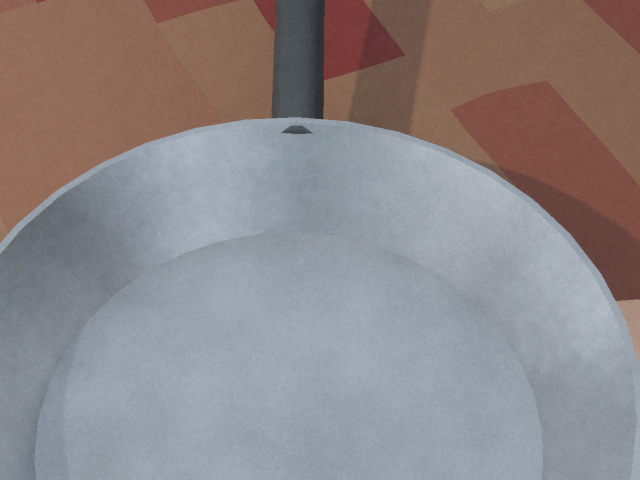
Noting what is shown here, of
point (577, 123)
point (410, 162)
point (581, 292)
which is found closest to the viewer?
point (581, 292)

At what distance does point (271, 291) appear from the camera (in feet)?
1.495

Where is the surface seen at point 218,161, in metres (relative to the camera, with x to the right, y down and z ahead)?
(-0.041, -0.032, 0.461)

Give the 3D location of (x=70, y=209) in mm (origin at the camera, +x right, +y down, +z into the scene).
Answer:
(-96, -12, 436)

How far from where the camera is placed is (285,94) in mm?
469

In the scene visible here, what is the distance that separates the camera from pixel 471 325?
0.447 m

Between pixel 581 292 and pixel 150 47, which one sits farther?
pixel 150 47

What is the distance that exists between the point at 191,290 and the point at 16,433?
0.300 ft

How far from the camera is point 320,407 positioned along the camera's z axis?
422 mm

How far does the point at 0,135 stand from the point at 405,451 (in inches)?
9.53

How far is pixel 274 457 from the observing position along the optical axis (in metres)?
0.408

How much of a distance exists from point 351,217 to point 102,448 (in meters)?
0.140

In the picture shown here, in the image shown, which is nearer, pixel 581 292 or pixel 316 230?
pixel 581 292

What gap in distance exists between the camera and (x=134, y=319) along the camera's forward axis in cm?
44.6

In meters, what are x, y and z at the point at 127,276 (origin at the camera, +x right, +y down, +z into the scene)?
(-0.078, 0.015, 0.456)

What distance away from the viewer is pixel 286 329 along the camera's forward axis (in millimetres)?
444

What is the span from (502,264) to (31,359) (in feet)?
0.604

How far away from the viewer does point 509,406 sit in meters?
0.423

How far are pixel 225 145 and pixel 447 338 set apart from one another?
0.389 feet

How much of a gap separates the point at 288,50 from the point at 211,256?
3.69 inches

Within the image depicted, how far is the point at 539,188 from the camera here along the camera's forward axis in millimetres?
502

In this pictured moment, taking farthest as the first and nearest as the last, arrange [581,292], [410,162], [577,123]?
[577,123]
[410,162]
[581,292]
